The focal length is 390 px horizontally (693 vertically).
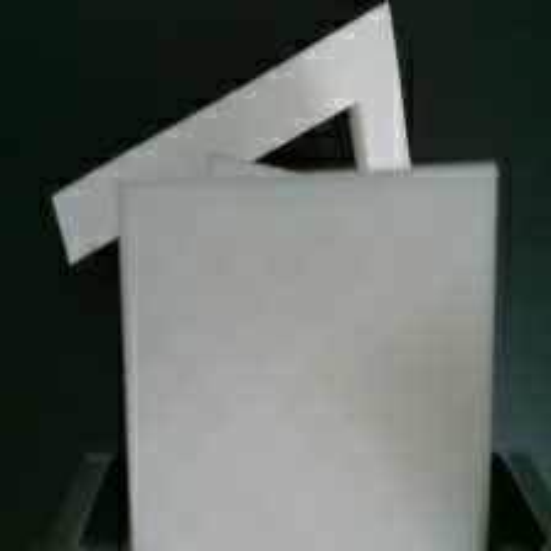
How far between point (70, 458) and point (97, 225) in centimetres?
10.0

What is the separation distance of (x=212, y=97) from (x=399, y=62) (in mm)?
104

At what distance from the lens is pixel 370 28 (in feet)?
0.607

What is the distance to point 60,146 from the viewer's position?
0.707ft

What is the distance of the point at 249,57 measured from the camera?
0.212m

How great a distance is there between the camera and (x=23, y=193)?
218 millimetres

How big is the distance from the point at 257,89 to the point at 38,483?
19.4cm

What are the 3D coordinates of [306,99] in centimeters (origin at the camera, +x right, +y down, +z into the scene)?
(1.3, -4.7, 18.8)

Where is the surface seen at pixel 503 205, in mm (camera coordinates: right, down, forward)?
(130, -22, 228)

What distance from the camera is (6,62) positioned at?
0.208 m

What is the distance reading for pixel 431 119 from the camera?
0.220 m

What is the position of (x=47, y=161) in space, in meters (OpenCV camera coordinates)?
(-0.128, -0.034, 0.216)

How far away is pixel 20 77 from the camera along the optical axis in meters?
0.210

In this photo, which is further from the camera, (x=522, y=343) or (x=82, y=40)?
(x=522, y=343)

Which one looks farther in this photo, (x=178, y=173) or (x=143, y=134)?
(x=143, y=134)

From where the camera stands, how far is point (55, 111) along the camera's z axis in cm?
21.3

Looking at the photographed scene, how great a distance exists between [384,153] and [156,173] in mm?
113

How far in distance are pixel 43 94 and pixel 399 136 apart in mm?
189

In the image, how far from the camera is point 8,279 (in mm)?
224

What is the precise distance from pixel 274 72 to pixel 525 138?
148mm
